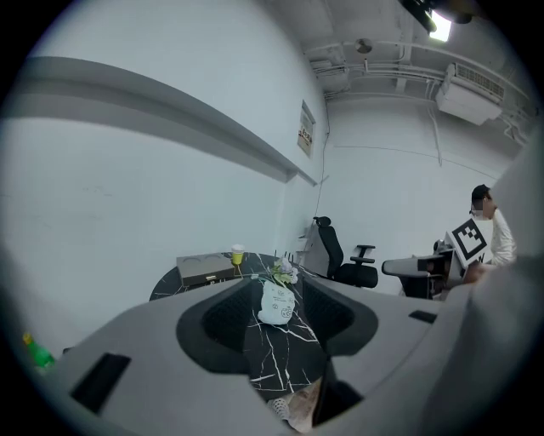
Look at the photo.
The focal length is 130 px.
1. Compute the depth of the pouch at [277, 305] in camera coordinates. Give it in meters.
0.371
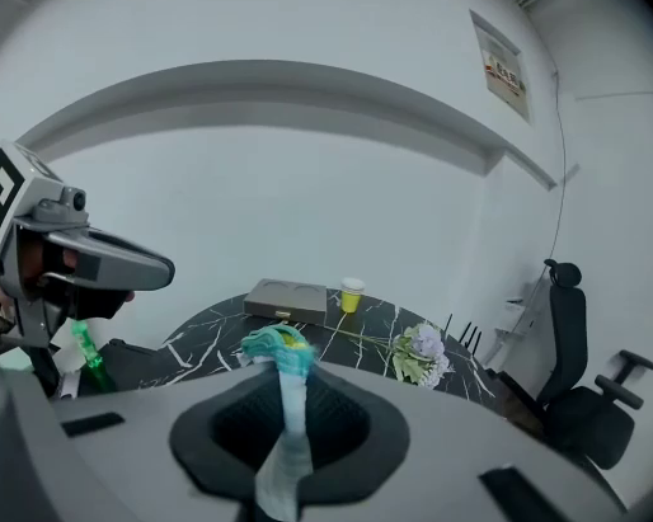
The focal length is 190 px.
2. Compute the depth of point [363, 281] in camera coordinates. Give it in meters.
0.824
